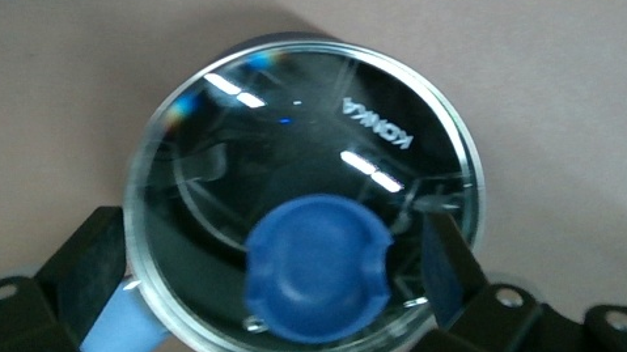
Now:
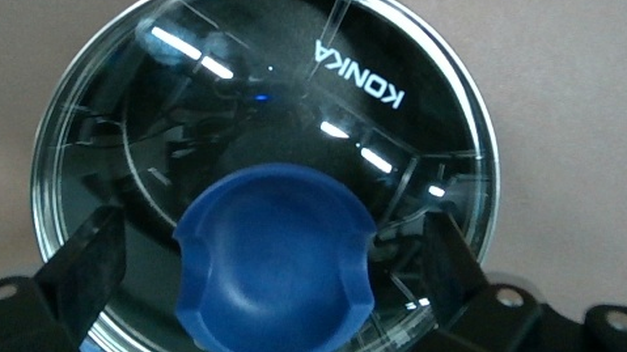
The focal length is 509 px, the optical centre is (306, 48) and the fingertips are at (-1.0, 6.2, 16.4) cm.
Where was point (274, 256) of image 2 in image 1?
[314, 261]
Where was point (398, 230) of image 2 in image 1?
[402, 239]
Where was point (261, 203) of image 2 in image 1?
[306, 223]
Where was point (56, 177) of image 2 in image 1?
[146, 197]
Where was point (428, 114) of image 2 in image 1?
[430, 151]
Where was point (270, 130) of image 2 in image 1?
[307, 162]
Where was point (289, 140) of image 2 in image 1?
[323, 170]
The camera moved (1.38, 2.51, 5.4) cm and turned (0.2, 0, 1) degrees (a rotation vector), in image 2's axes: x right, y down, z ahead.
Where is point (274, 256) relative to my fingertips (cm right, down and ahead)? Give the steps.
Match in image 1: (314, 261)
Lens distortion: small
Corrected for the turn = (314, 261) rotated by (-0.2, 0, -1) degrees = (318, 263)
Disparity in x = 318 - 274 = 44 px
Pixels from centre = 318 - 306 = 12 px
Depth = (focal length * move right - pixels from centre * move ahead) / disparity = (509 * 1.38 - 12 * 5.4) / 44 = (702.42 - 64.8) / 44 = 637.62 / 44 = 14.5 cm
Right of the camera = (x - centre x) * depth / focal length = (274 - 306) * 14.5 / 509 = -0.9 cm
Down from the camera = (y - centre y) * depth / focal length = (256 - 48) * 14.5 / 509 = 5.9 cm
From the fingertips = (right, down, depth) - fingertips = (-0.9, 5.9, 14.5) - (-1.0, 6.2, 16.4) = (0.1, -0.3, -1.9) cm
If I closed now, would that point be between the fingertips? yes
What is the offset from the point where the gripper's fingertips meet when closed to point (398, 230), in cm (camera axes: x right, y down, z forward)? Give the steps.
Match in image 1: (402, 239)
Lens distortion: small
Corrected for the turn = (402, 239) rotated by (-0.2, 0, -1) degrees = (405, 239)
Disparity in y = 239 - 230 = 9 px, too small to triangulate
Depth: about 19.1 cm
Right of the camera = (x - centre x) * depth / focal length = (398 - 306) * 19.1 / 509 = 3.5 cm
Down from the camera = (y - centre y) * depth / focal length = (230 - 48) * 19.1 / 509 = 6.8 cm
From the fingertips = (right, down, depth) - fingertips = (3.5, 6.8, 19.1) - (-1.0, 6.2, 16.4) = (4.5, 0.6, 2.7) cm
If I closed now, would that point be between the fingertips? no
